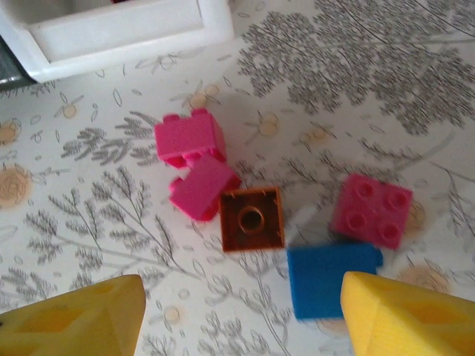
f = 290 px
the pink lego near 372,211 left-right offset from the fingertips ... 6.4 centimetres right
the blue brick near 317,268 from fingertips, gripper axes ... 3.4 centimetres right, 2.2 centimetres down, 3.2 centimetres forward
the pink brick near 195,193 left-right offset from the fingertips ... 2.3 centimetres left
